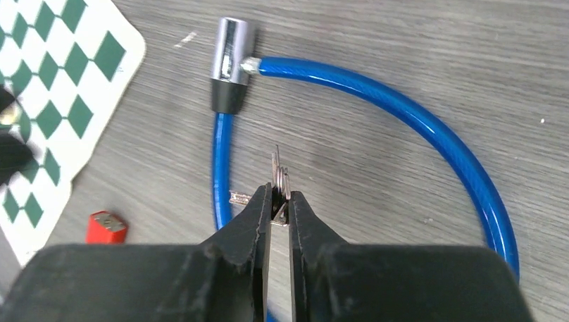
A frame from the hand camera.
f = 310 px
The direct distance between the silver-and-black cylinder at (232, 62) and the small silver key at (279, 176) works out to 3.7 inches.
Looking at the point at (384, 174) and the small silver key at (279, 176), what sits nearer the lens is the small silver key at (279, 176).
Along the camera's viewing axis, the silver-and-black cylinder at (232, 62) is 7.8 inches out.
